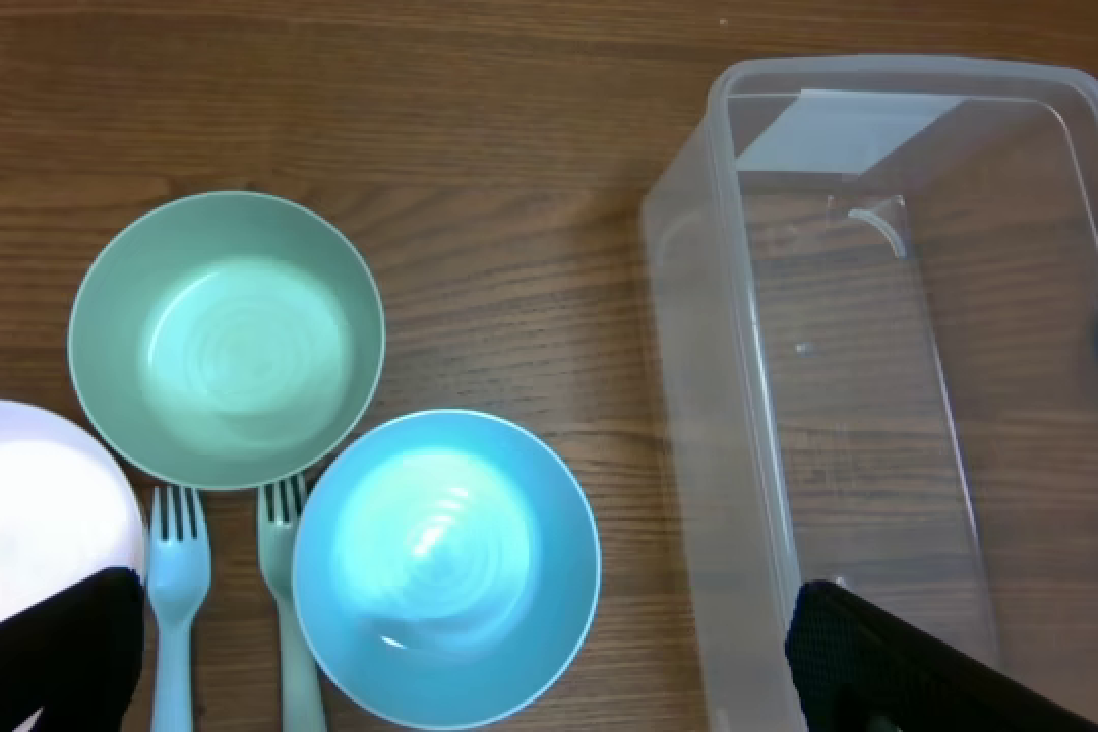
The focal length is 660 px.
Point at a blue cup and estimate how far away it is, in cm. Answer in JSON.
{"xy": [448, 539], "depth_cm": 29.8}
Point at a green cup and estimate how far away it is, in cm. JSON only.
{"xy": [230, 324], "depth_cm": 30.1}
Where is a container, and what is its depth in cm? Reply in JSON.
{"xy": [881, 206], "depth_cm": 37.1}
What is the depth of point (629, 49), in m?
0.365
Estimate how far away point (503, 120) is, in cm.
34.5
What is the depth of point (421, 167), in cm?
33.3
